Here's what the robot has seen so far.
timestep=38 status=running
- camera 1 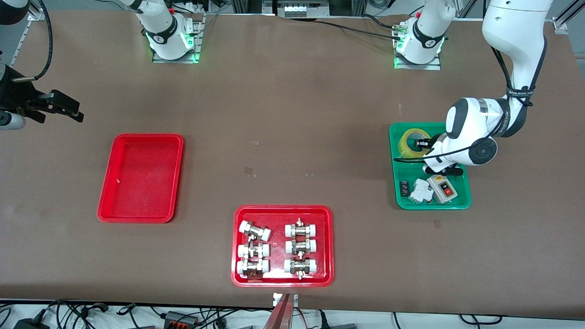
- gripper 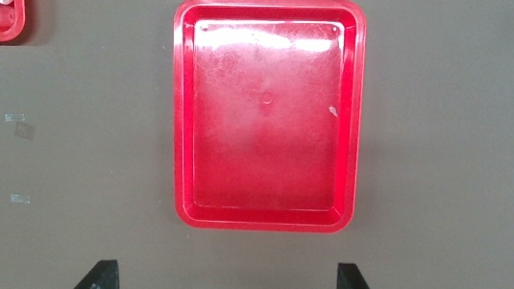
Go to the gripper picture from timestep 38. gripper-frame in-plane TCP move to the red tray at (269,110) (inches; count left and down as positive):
(-1.4, -2.0)
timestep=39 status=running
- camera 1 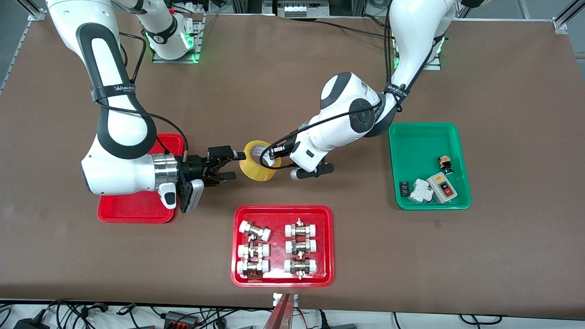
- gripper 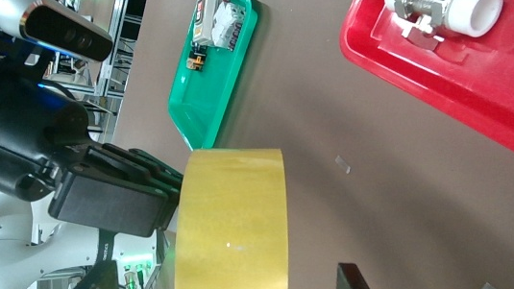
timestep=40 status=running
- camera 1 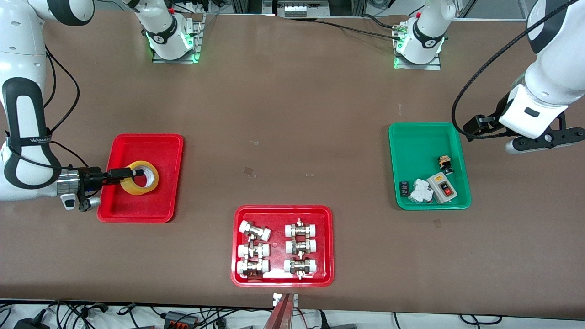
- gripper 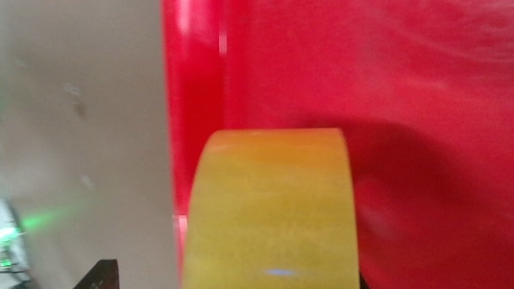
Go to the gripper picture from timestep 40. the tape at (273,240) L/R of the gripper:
right
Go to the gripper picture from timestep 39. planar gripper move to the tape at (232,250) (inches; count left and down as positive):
(0.0, -0.4)
